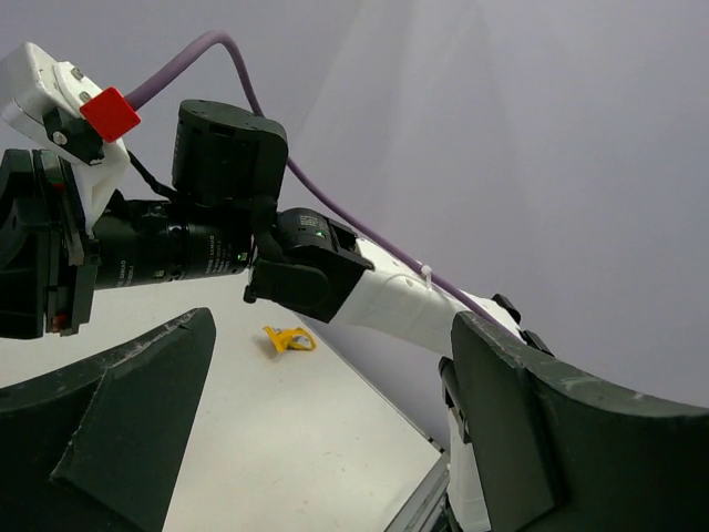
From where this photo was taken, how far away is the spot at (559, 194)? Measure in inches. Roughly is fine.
29 in.
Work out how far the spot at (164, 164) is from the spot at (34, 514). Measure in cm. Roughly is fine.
84 cm.
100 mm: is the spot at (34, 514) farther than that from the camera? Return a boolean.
False
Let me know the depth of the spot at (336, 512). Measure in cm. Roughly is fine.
64 cm.
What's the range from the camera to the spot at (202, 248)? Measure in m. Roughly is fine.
0.29 m.
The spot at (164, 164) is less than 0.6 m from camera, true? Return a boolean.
False
